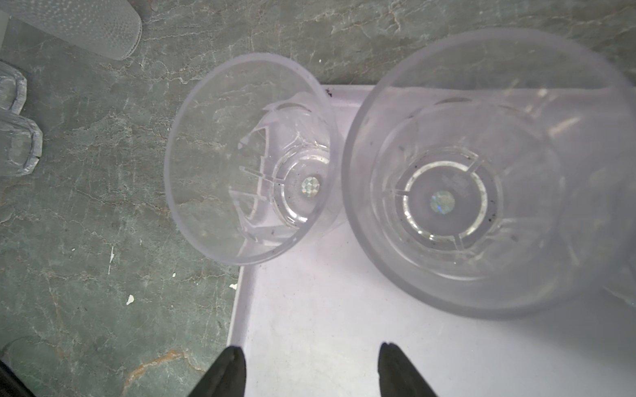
the lilac tray at pixel x=330, y=340 observed depth - 18.3 centimetres
Euclidean distance point x=44, y=66 to the lilac tray at pixel x=330, y=340 - 45.6 centimetres
real distance point x=418, y=185 to point x=99, y=20 - 30.5 centimetres
point x=44, y=66 distance from viewpoint - 33.6 centimetres
point x=99, y=20 depth estimate - 24.3 centimetres
point x=381, y=46 observed depth - 19.6 centimetres
